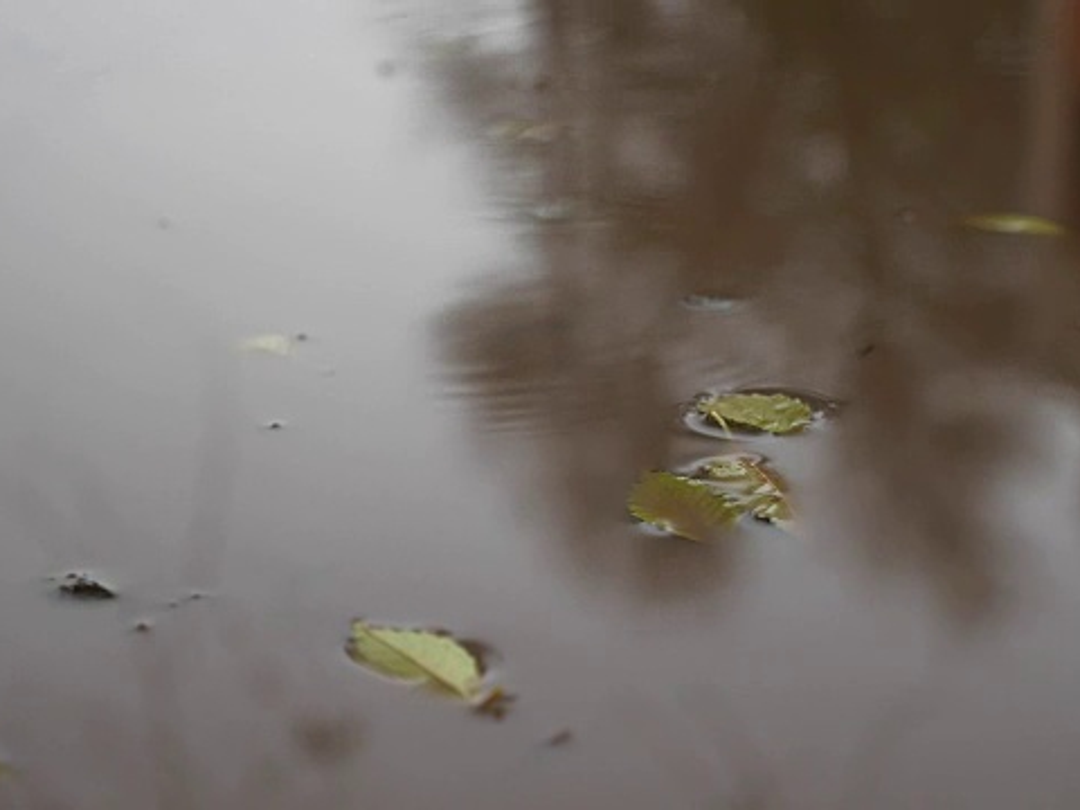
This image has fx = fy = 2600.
1. how long is the thing, the debris in water at (419,660)
Measure in centimeters. Digits only.
5.5
2. What's the camera depth reading for the debris in water at (419,660), in centimeters? Digits only.
87.0
